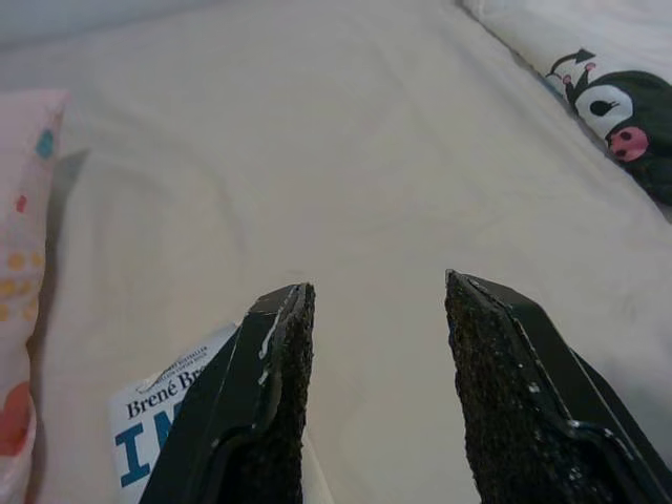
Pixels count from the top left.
Which is farther from the spot the photo was taken from, the point at column 508, row 187 or the point at column 90, row 462?
[1] the point at column 508, row 187 [2] the point at column 90, row 462

1

What's the distance from my viewpoint to the point at column 512, row 340?
[1] 234 mm [2] 128 mm [3] 426 mm [4] 70 mm

4

Say which is nearer to the lens: the point at column 528, row 34 or the point at column 461, row 381.
[1] the point at column 461, row 381 [2] the point at column 528, row 34

1

